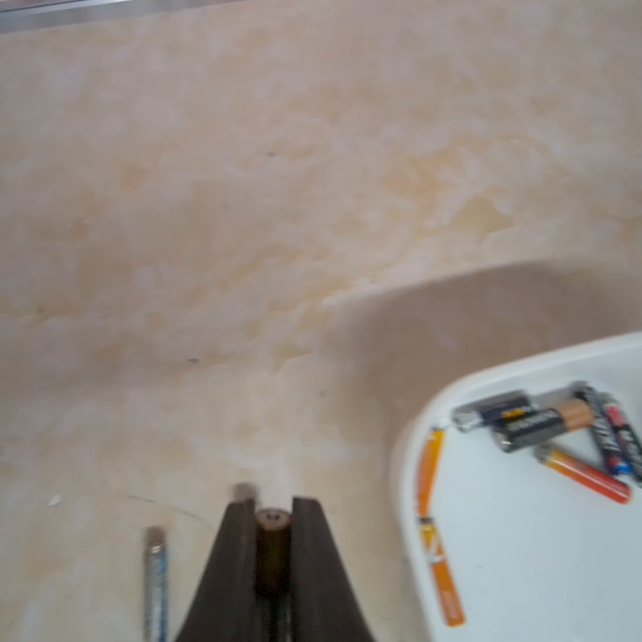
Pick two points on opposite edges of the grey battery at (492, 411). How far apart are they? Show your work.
Physical size ≈ 4.3 cm
Opposite edges: (454, 424), (529, 399)
Apparent size = √((529 - 454)² + (424 - 399)²) = 79 px
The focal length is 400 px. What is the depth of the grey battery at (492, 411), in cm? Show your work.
Depth = focal length × physical size / apparent size = 400 × 4.3 / 79 = 21.8 cm
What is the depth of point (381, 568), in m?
0.202
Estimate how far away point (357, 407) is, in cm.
22.5
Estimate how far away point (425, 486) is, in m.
0.207
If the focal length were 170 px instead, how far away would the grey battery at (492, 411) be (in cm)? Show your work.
Depth = focal length × physical size / apparent size = 170 × 4.3 / 79 = 9.3 cm
